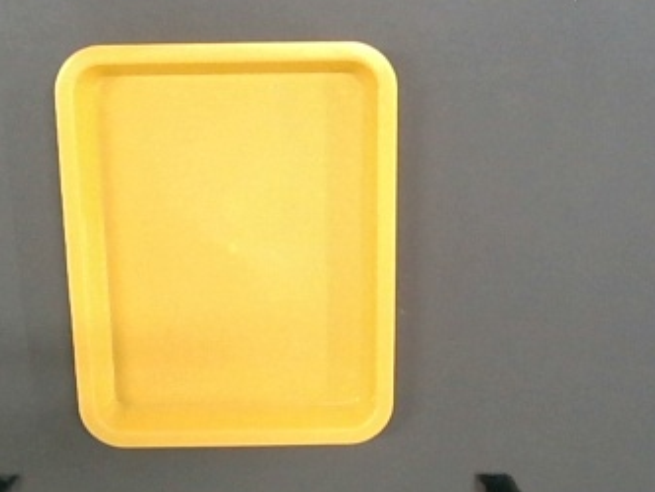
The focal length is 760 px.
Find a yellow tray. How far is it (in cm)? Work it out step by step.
Position in the image: (77, 252)
Edge pixels: (226, 43), (231, 446)
Size in pixels = sqrt((231 - 226)^2 + (446 - 43)^2) = 403 px
Physical size ≈ 33.8 cm
Distance = focal length * physical size / size in pixels = 760 * 33.8 / 403 = 63.7 cm
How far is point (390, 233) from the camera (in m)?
0.619
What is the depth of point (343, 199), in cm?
63.4
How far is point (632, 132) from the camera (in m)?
0.626
